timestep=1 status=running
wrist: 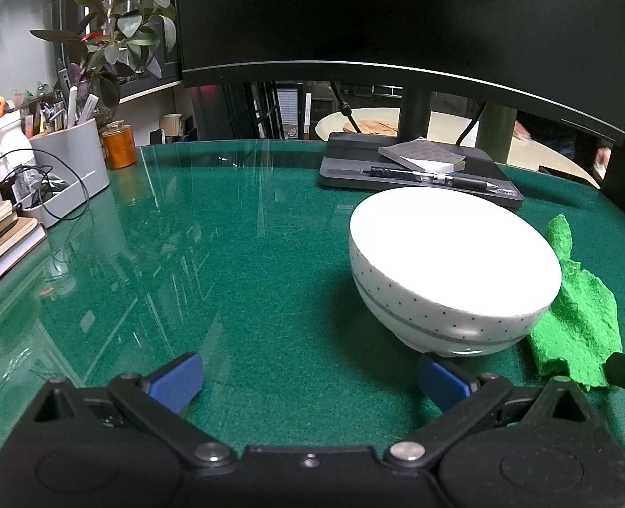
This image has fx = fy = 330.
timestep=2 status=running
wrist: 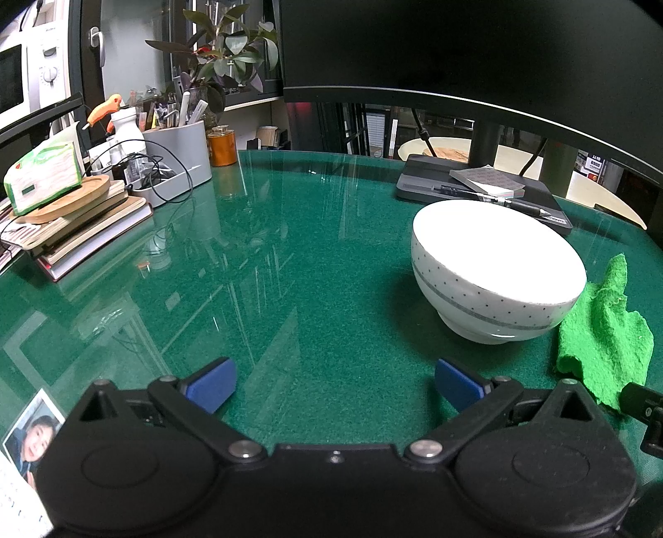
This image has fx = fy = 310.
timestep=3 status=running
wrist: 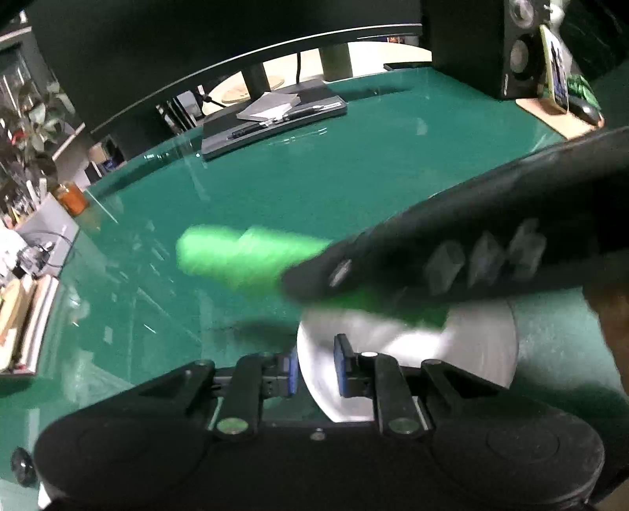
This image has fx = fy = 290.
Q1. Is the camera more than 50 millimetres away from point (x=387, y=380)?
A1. yep

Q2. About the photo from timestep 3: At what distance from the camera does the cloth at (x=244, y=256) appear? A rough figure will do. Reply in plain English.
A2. Somewhere near 133 millimetres.

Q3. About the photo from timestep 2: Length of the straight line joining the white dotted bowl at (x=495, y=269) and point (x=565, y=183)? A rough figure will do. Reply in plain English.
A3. Approximately 563 millimetres.

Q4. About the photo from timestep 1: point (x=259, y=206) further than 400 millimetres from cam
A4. nope

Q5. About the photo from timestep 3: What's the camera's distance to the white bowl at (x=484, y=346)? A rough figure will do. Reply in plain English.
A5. The white bowl at (x=484, y=346) sits about 156 millimetres away.

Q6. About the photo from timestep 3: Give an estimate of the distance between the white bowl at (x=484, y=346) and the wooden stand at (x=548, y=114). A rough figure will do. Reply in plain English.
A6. Just about 440 millimetres.

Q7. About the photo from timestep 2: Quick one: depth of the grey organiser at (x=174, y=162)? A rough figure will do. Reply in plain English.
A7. Its depth is about 348 millimetres.

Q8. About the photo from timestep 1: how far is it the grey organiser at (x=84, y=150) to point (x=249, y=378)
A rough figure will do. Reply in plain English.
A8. The distance is about 330 millimetres.

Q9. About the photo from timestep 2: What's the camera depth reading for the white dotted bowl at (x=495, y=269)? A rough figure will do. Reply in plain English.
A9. Roughly 129 millimetres.

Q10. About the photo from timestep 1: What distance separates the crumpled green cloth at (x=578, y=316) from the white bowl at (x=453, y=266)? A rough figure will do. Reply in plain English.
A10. ~114 millimetres

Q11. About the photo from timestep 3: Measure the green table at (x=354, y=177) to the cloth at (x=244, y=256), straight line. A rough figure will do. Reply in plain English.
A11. I'd say 190 millimetres.

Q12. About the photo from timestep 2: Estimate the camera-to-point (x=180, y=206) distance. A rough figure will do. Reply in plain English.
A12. About 326 millimetres.

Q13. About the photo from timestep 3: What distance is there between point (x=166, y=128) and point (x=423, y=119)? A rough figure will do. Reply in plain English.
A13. Around 2087 millimetres, point to point.

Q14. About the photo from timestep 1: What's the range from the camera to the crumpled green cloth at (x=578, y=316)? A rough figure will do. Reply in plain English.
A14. About 152 millimetres.

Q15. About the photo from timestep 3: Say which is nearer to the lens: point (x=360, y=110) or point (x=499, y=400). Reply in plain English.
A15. That would be point (x=499, y=400).

